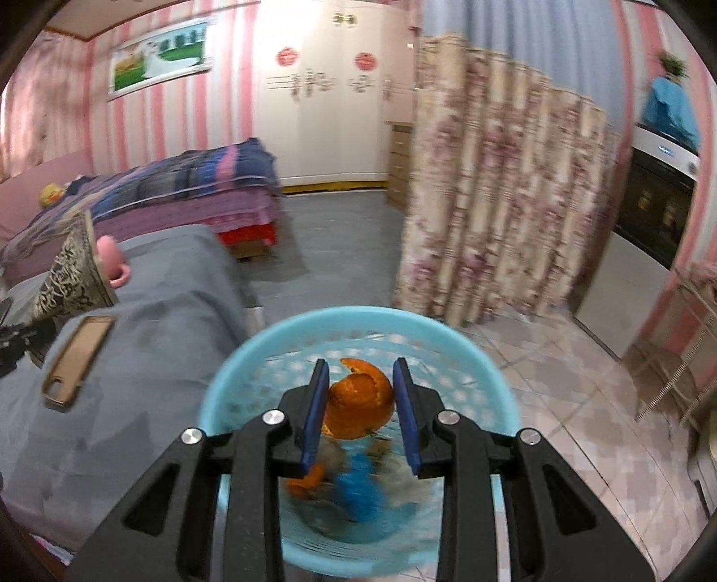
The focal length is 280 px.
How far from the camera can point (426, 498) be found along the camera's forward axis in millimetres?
269

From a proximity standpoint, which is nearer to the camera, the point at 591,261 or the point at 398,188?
the point at 591,261

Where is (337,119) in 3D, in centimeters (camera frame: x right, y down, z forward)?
(-20.3, -167.2, 226.1)

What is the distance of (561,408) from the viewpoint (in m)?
0.69

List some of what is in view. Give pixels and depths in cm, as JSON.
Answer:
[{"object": "basket", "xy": [251, 358], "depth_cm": 23.7}]

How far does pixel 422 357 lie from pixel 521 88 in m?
0.78

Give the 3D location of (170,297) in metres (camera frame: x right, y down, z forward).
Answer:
(-0.243, 0.004, 0.298)

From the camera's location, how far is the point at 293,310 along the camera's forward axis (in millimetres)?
1095

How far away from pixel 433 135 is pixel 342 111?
2153 millimetres

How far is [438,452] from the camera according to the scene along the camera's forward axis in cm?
6.6

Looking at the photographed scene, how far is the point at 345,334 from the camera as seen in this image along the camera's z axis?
11.83 inches

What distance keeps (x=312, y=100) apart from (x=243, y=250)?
5.764 feet

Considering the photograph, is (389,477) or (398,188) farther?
(398,188)

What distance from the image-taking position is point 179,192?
1006mm

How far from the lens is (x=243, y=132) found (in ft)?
8.20

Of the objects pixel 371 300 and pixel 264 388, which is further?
pixel 371 300

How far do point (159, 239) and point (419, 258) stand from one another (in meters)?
0.68

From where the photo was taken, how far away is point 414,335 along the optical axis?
0.29 m
